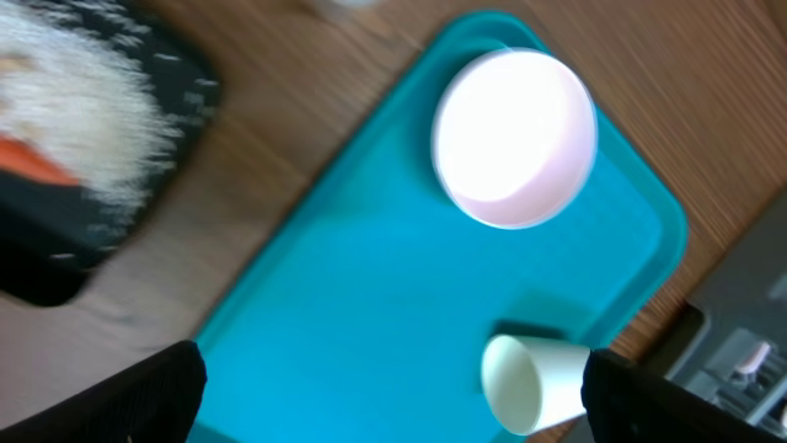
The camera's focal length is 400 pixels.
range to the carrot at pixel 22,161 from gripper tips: 10.9 inches
